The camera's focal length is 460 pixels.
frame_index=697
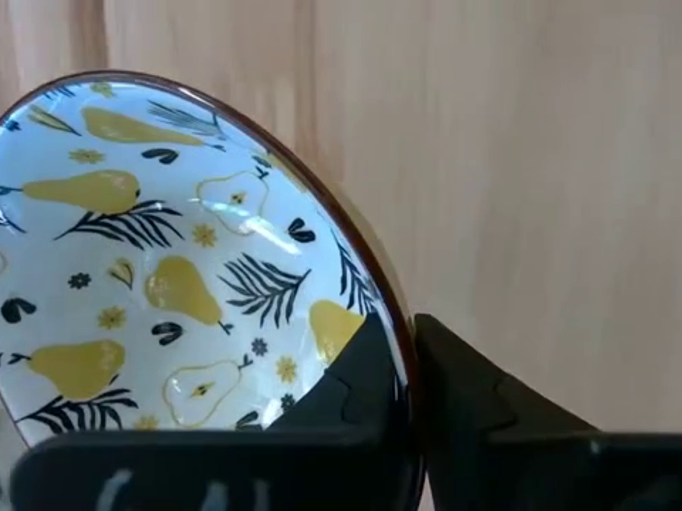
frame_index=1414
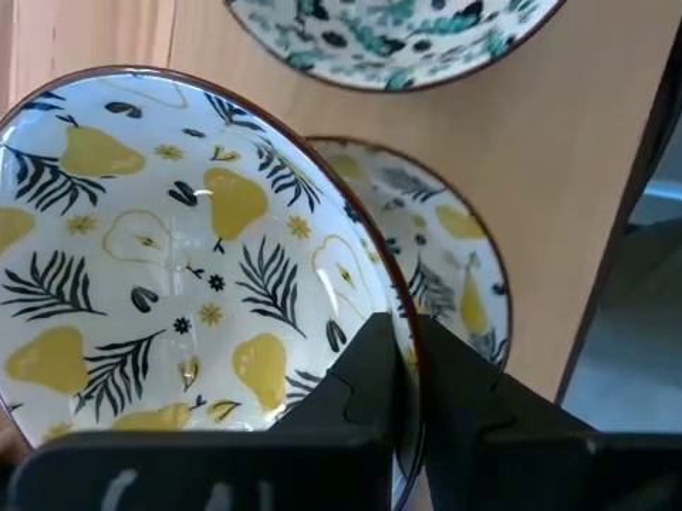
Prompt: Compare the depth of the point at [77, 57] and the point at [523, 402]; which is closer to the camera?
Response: the point at [523, 402]

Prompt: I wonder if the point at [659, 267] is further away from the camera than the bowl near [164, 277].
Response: yes

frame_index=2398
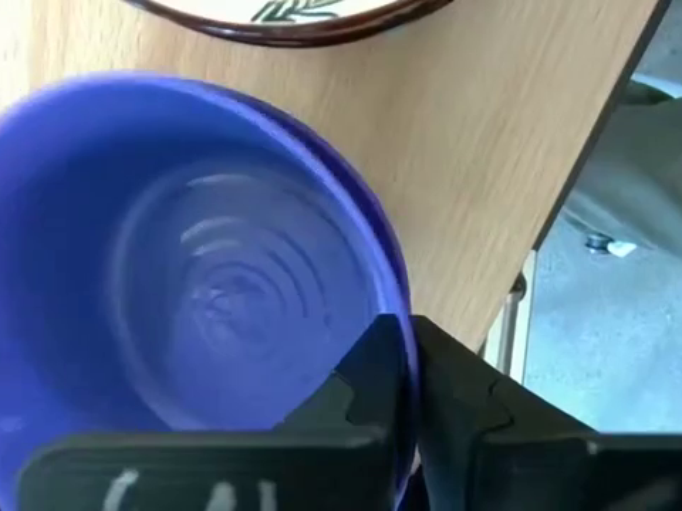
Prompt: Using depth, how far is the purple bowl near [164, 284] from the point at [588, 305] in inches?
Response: approximately 43.1 in

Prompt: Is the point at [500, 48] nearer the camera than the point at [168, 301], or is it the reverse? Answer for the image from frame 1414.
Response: the point at [500, 48]

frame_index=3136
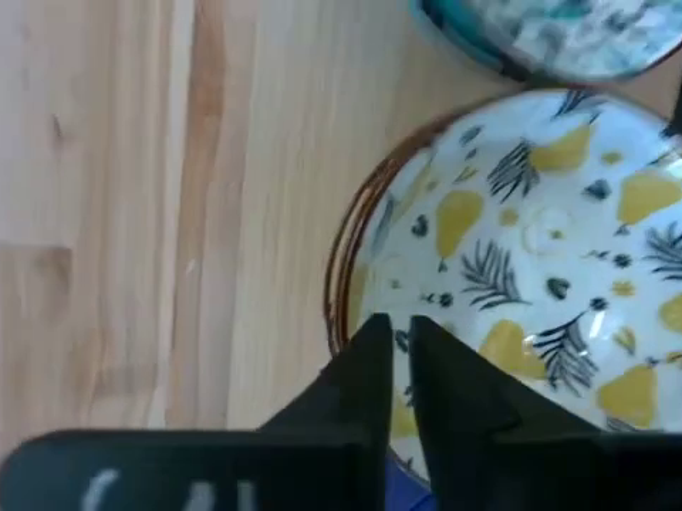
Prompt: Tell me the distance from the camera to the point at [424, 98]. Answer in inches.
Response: approximately 9.1 in

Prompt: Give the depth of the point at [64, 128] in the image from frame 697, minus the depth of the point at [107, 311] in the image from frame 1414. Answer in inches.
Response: -1.4 in

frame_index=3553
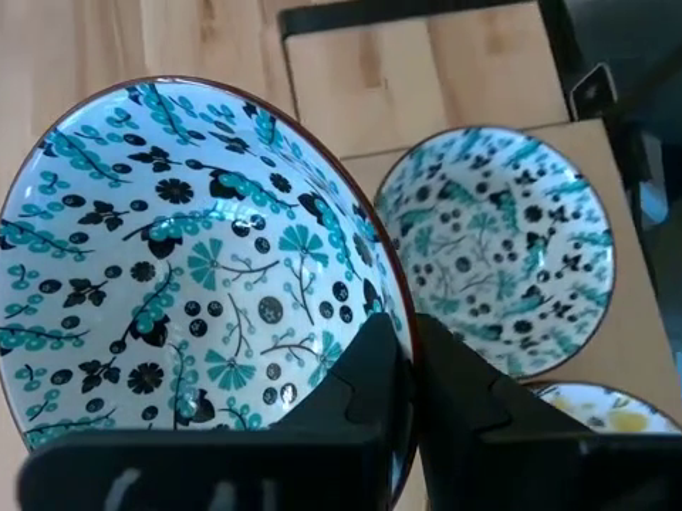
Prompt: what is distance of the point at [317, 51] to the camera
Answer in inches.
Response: approximately 13.6 in

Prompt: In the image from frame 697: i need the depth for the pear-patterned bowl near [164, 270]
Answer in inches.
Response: approximately 5.6 in

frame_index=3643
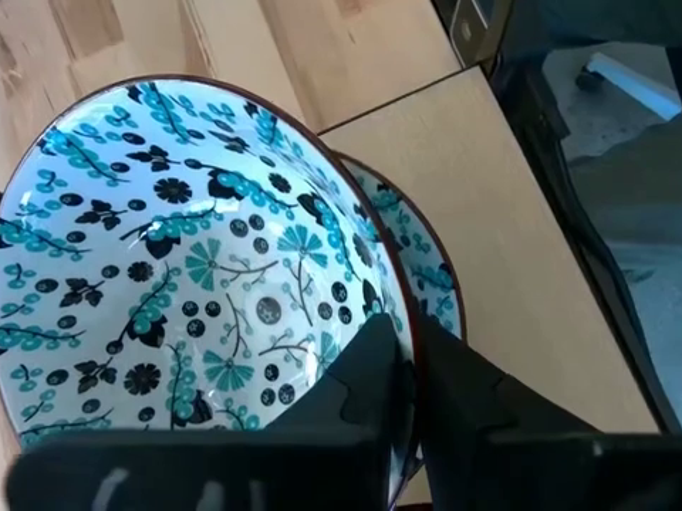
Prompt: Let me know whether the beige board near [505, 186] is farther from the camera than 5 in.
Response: yes

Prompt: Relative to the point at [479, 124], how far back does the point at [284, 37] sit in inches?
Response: approximately 2.1 in

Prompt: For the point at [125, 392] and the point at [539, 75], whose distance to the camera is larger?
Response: the point at [539, 75]

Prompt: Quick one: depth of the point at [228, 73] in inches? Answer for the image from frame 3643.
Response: approximately 10.6 in

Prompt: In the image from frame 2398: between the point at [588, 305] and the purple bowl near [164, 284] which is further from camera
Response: the point at [588, 305]

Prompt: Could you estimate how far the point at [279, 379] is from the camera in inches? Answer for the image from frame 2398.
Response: approximately 5.8 in

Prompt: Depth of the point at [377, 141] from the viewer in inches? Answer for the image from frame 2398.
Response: approximately 6.0 in

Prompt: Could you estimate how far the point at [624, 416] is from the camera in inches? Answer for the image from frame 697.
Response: approximately 7.6 in

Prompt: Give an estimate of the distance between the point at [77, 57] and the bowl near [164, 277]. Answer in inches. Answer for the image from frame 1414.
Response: approximately 6.6 in

